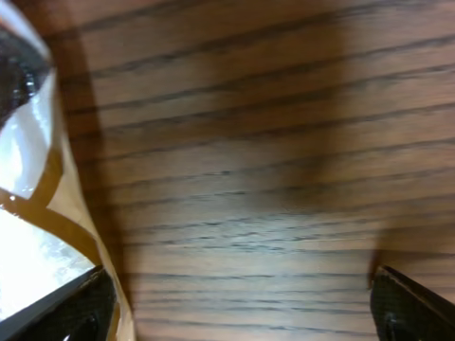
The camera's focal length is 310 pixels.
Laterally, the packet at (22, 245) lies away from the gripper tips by 0.06m left.
